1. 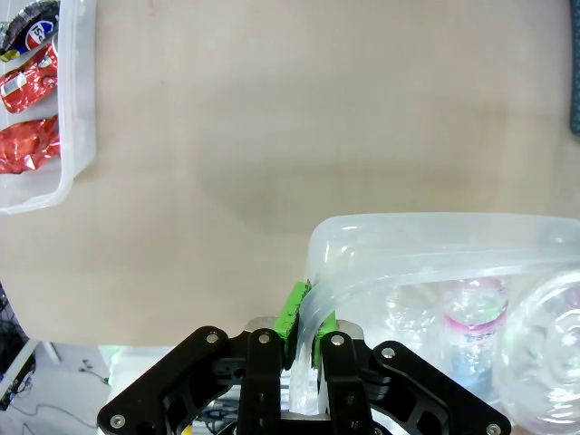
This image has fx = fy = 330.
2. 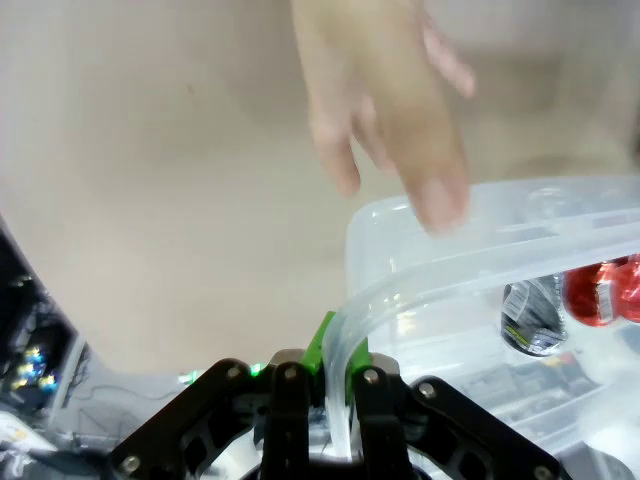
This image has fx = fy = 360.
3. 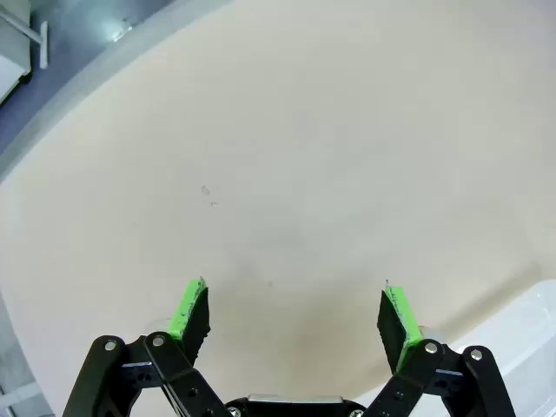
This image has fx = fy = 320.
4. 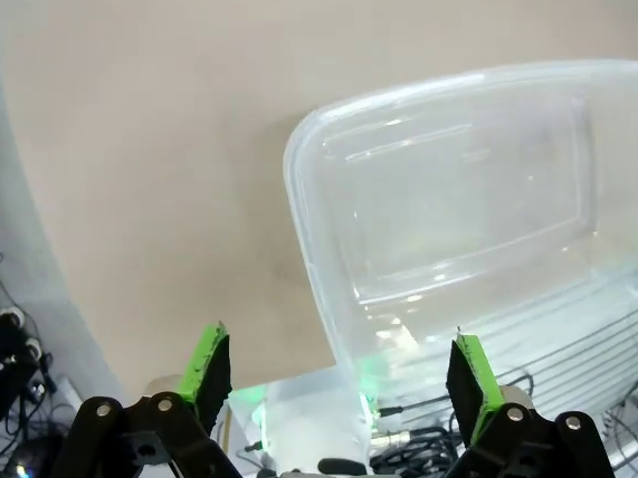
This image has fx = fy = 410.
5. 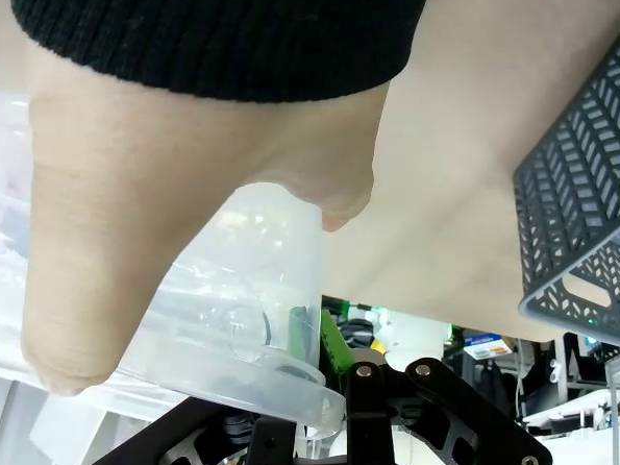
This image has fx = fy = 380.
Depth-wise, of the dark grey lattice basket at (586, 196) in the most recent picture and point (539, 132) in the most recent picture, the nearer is the dark grey lattice basket at (586, 196) in the most recent picture.
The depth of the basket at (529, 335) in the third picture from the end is 7.9 inches.
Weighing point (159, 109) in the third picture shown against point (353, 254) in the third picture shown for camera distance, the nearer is point (353, 254) in the third picture shown.
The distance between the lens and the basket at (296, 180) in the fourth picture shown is 13.1 inches.
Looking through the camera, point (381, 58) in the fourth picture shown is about 12.1 inches away.
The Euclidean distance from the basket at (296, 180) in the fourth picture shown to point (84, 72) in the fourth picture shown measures 8.3 inches.
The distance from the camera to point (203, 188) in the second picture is 14.3 inches.
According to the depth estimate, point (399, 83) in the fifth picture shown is 10.2 inches from the camera.
